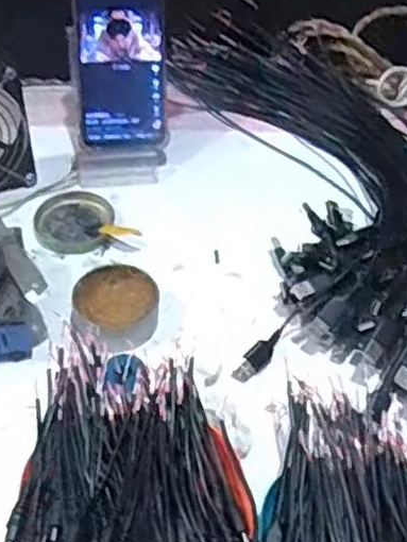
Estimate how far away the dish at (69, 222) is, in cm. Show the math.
Opposite edges: (33, 222), (114, 222)
Real size: about 7.0 cm
Size in pixels = 114 - 33 = 81 px
Focal length: about 720 px
Distance = focal length * real size / size in pixels = 720 * 7.0 / 81 = 62.2 cm
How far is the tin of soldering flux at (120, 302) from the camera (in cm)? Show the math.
Opposite edges: (115, 263), (115, 352)
Real size: about 6.7 cm
Size in pixels = 352 - 263 = 89 px
Distance = focal length * real size / size in pixels = 720 * 6.7 / 89 = 54.2 cm
